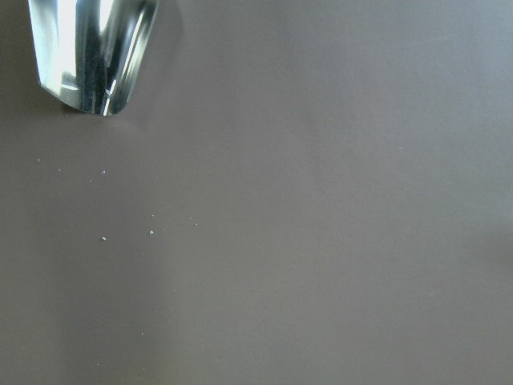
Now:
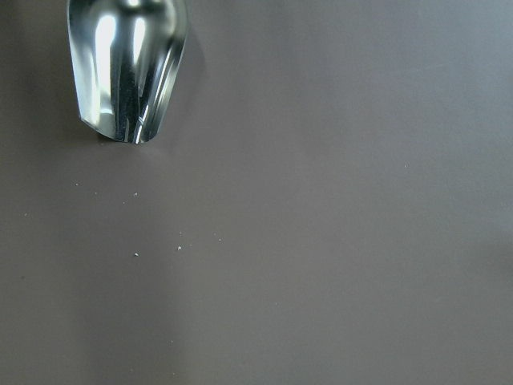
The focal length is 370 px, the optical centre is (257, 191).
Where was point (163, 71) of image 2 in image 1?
[134, 37]
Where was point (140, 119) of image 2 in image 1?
[108, 91]
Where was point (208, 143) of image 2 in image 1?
[185, 117]
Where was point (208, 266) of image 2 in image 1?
[183, 252]
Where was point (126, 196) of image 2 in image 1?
[93, 174]
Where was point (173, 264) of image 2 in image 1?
[144, 249]
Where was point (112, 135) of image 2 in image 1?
[77, 106]
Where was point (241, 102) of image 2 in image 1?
[222, 73]
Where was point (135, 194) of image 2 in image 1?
[103, 172]
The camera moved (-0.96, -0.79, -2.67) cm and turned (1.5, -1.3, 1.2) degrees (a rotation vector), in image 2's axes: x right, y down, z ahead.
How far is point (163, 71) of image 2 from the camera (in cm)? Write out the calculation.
Match in image 1: (134, 37)
Lens distortion: small
With the camera's turn undone = (134, 37) rotated by (-1.5, 1.3, -1.2) degrees = (141, 52)
Disparity in x = 141 − 163 = -22 px
Pixels from centre = 141 − 257 = -116 px
Depth = (focal length × move right − pixels from centre × move ahead) / disparity = (370 × (-0.96) − (-116) × (-2.67)) / (-22) = (-355.2 − 309.72) / (-22) = -664.92 / (-22) = 30.2 cm
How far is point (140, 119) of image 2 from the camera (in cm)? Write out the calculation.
Match in image 1: (108, 91)
Lens distortion: small
With the camera's turn undone = (108, 91) rotated by (-1.5, 1.3, -1.2) degrees = (117, 105)
Disparity in x = 117 − 140 = -23 px
Pixels from centre = 117 − 257 = -140 px
Depth = (focal length × move right − pixels from centre × move ahead) / disparity = (370 × (-0.96) − (-140) × (-2.67)) / (-23) = (-355.2 − 373.8) / (-23) = -729 / (-23) = 31.7 cm
